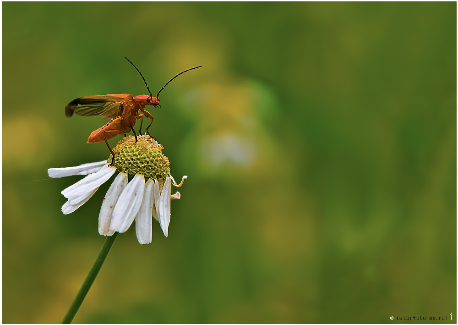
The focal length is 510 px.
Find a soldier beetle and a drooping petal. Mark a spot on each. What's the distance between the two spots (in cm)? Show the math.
Soldier beetle: pixel (116, 111), depth: about 6.2 cm
Drooping petal: pixel (145, 215), depth: about 5.8 cm
Difference in the image plane: about 1.3 cm
Depth difference = 6.2 - 5.8 = 0.4 cm
Total distance = sqrt(difference in the image plane^2 + depth difference^2) = sqrt(1.3^2 + 0.4^2) = 1.4 cm
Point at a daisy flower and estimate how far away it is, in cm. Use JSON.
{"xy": [126, 188], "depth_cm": 5.9}
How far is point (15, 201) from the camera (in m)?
0.09
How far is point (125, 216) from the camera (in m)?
0.06
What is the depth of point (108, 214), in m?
0.06
